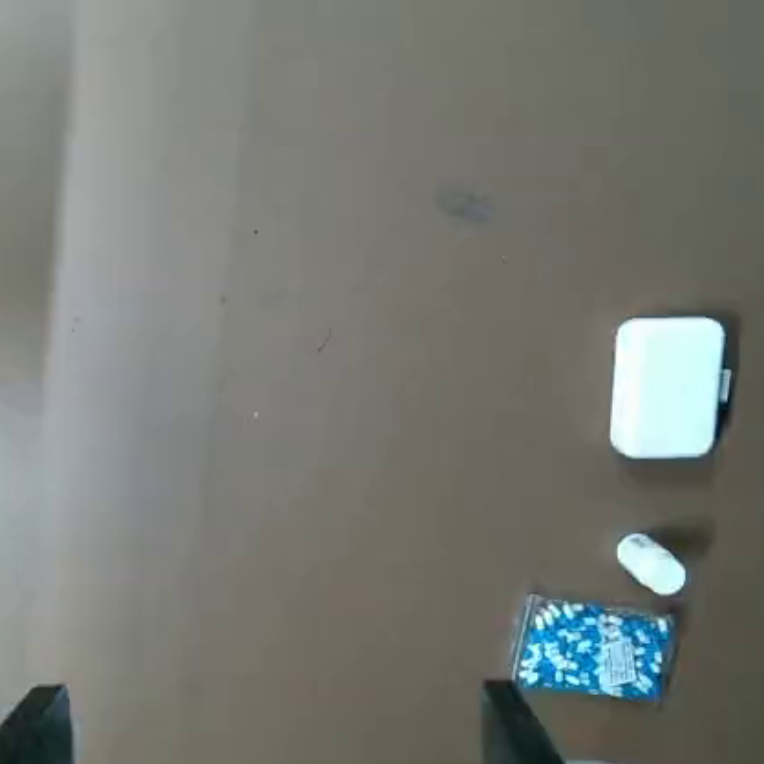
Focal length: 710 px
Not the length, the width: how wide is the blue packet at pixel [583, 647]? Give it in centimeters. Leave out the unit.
7.9
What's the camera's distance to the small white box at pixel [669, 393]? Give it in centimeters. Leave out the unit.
53.6
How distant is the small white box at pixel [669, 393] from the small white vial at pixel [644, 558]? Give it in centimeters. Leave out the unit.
13.4
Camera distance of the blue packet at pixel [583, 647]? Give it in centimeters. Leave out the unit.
61.0
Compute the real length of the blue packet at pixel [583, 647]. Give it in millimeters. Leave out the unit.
139
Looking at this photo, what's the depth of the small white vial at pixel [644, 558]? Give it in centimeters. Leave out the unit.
56.7
